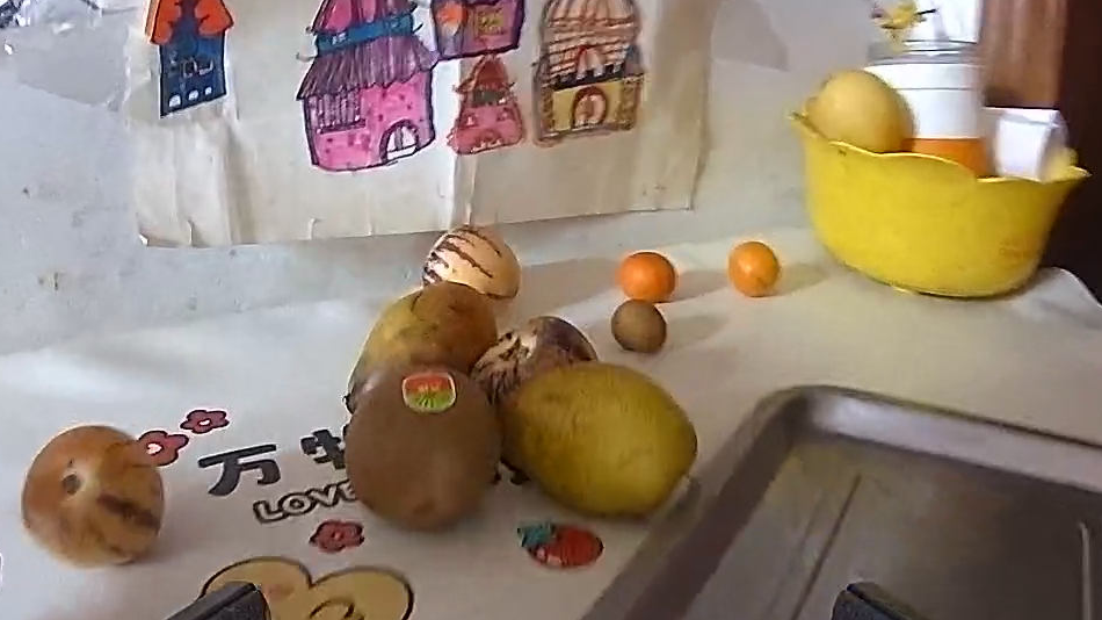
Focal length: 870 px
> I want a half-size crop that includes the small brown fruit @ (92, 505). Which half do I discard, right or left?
Right
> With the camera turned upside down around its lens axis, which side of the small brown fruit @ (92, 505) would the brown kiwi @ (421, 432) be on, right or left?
Left
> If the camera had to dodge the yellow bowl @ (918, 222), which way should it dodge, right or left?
Left
